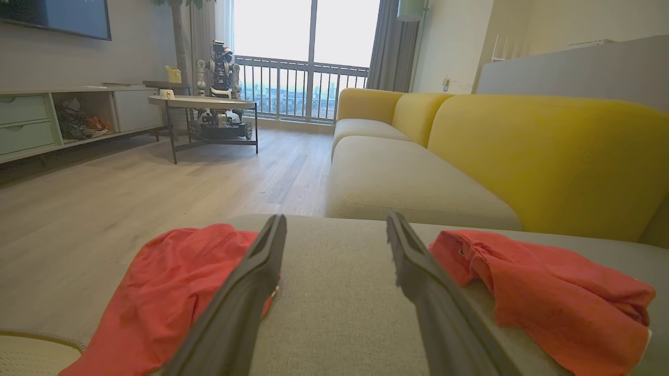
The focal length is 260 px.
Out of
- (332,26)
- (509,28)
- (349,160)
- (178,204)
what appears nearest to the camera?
(349,160)

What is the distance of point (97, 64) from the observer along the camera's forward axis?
1.92 meters

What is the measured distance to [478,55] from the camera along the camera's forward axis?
160.7cm

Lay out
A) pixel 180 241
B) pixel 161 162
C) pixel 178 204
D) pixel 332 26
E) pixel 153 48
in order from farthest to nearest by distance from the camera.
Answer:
pixel 332 26, pixel 153 48, pixel 161 162, pixel 178 204, pixel 180 241

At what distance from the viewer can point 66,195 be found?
4.147 ft

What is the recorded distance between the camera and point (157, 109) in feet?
7.26

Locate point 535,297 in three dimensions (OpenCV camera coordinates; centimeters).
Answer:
(21.2, 12.4, 25.8)

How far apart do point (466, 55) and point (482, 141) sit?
1.10 m

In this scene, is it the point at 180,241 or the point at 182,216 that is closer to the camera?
the point at 180,241

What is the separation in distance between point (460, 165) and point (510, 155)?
30.8 centimetres

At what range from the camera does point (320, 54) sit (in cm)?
325.7

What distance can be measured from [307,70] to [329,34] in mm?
514

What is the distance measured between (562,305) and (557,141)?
59.3cm

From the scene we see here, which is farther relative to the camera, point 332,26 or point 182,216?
point 332,26

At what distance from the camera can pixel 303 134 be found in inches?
123.50

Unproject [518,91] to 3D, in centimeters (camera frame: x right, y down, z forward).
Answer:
(91.2, -43.5, 123.3)

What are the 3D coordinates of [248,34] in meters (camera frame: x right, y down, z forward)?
(-1.073, -1.851, 3.241)

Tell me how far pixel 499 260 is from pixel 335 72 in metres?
3.34

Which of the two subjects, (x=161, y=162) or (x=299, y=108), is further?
(x=299, y=108)

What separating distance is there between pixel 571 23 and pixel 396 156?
1147 mm

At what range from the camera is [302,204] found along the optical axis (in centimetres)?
138.9

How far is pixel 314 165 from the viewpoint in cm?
201.5

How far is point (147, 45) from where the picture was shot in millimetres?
2372
